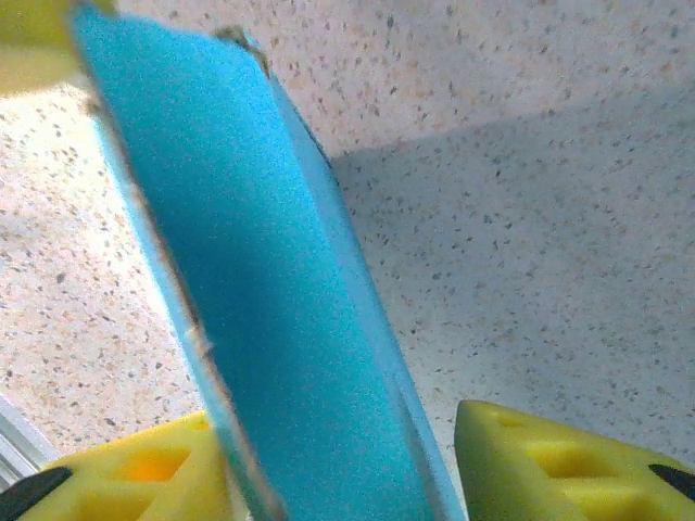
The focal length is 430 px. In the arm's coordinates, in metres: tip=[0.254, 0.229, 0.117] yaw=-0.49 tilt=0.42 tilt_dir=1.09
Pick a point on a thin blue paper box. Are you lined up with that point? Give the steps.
Thin blue paper box: pixel (365, 467)
Going straight down, the gripper lands at: (355, 422)
Error right in the image ~ 0.001 m
Error up in the image ~ 0.000 m
Image right, in the arm's axes = (cos(yaw), sin(yaw)) = (cos(-0.49), sin(-0.49)) = (0.882, -0.471)
Image up, in the arm's axes = (-sin(yaw), cos(yaw)) = (0.471, 0.882)
Move = error right * image right + error up * image up = 0.001 * (0.882, -0.471) + 0.000 * (0.471, 0.882) = (0.001, 0.000) m
Target = tip + move = (0.254, 0.229) + (0.001, 0.000) = (0.255, 0.229) m
Length of the move = sqrt(0.001**2 + 0.000**2) = 0.001 m
Lined up (within 0.02 m)? 0.001 < 0.02, so yes
